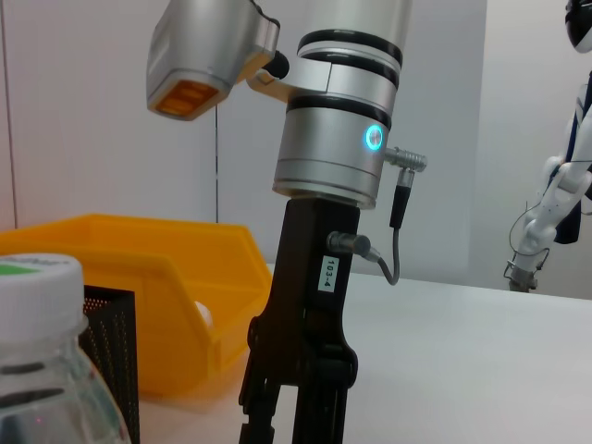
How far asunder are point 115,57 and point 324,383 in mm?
522

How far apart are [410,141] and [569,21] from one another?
1368 mm

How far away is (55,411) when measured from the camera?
6.02 inches

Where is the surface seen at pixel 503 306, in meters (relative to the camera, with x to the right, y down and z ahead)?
(0.262, 0.101, 0.697)

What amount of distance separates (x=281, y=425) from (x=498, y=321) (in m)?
0.335

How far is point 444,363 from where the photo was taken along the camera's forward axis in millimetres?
527

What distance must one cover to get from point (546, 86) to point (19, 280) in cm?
253.1

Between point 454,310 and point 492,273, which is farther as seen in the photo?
point 492,273

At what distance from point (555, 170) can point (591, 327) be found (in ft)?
4.883

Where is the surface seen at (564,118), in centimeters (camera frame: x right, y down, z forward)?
(112.8, -43.5, 233.8)

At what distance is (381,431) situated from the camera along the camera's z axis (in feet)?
1.349

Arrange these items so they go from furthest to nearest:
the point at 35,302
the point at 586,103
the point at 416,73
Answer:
the point at 586,103 → the point at 416,73 → the point at 35,302

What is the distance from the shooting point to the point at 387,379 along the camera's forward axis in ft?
1.614

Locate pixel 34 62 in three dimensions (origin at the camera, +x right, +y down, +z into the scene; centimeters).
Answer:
(-25.1, -16.0, 56.0)

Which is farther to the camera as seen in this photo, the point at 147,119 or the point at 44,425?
the point at 147,119

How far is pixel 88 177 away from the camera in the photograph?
2.116ft

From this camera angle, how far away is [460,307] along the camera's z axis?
69.1 cm

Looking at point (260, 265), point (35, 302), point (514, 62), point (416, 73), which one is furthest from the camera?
point (514, 62)

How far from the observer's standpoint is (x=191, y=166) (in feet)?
2.808

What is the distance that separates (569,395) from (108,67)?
0.581 meters

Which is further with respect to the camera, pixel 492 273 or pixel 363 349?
pixel 492 273

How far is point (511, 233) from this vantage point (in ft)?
6.395

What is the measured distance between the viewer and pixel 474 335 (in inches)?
23.63
